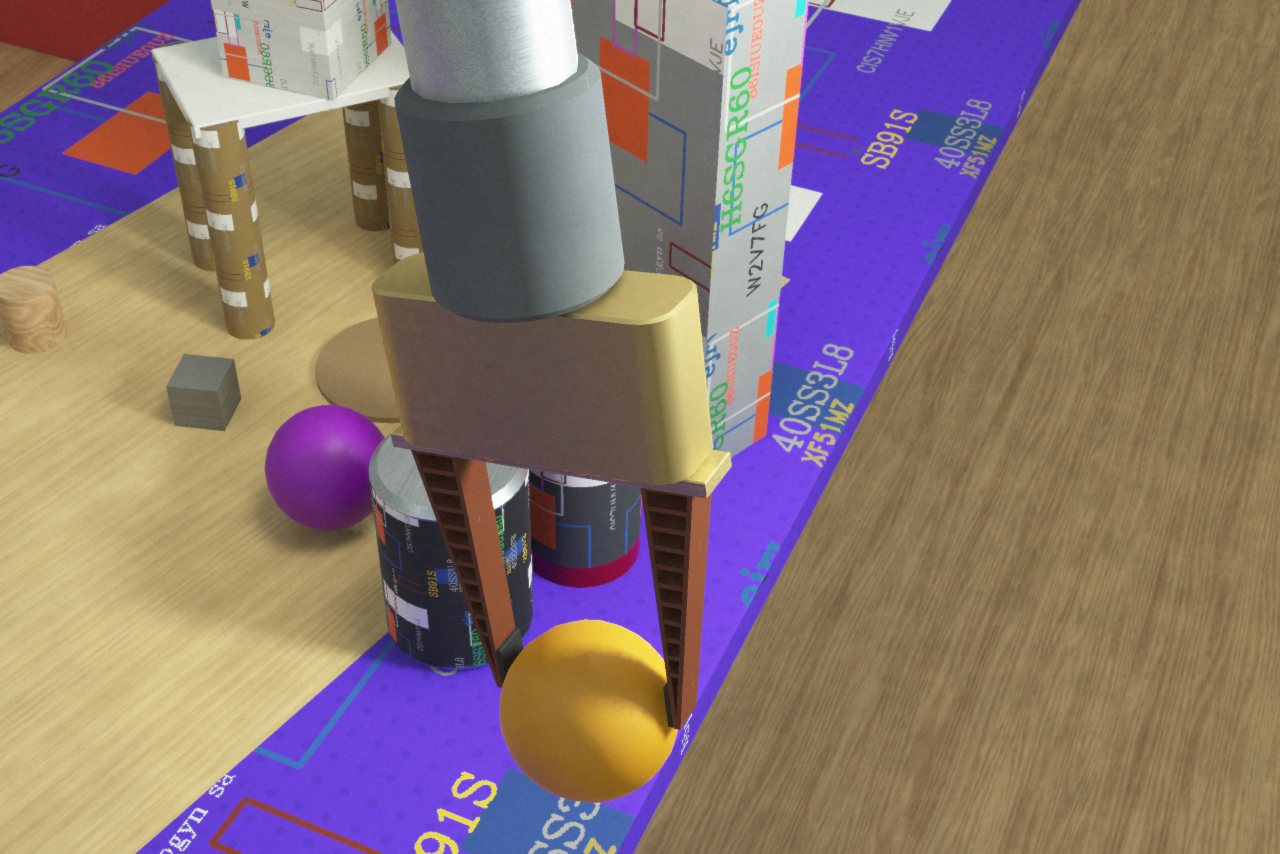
**Checking: how far is the surface at (459, 307) from the block near (204, 392), in centimeters?**
Just about 46.5cm.

**If I'm looking through this camera, how far away is the ball near (323, 466), in centimeters?**
It's roughly 81.2cm from the lens.

**Estimate how far from the lens the cylinder near (31, 310) is. I need it in centimeters.**
That's 94.7cm.

**Along the viewing direction, how far away is the block near (204, 392), in centimeters?**
About 89.8cm from the camera.

**Find which of the surface at (424, 154) and the surface at (156, 114) lies farther from the camera.**
The surface at (156, 114) is the farther one.

**Which of the surface at (459, 307) and the surface at (190, 161) is at the front, depth-wise?**
The surface at (459, 307) is in front.

**Depth of the surface at (402, 207) from the viewer, in centimeters?**
97.7cm from the camera.

